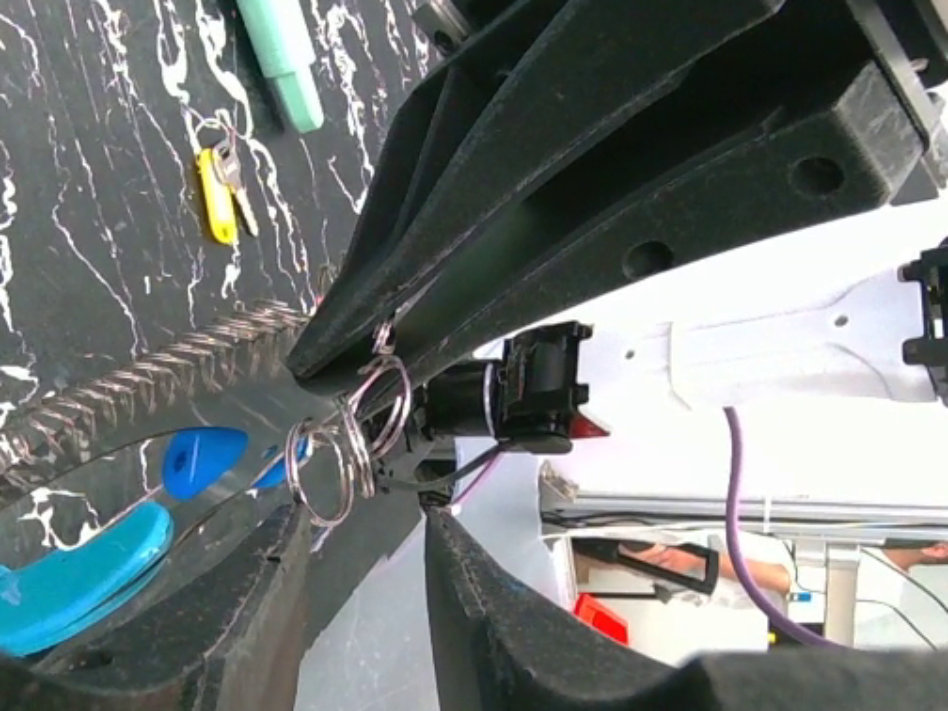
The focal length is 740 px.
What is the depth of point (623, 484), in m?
0.874
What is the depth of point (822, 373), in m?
0.406
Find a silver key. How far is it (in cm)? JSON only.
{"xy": [226, 158], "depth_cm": 39.6}
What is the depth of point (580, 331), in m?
0.510
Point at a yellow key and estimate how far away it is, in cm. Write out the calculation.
Position in the image: (219, 196)
Edge pixels: (208, 149), (227, 243)
Size in pixels = sqrt((227 - 208)**2 + (243 - 149)**2) = 96 px
Physical size ~ 4.9 cm
Distance from the camera = focal length * physical size / size in pixels = 740 * 4.9 / 96 = 37.8 cm
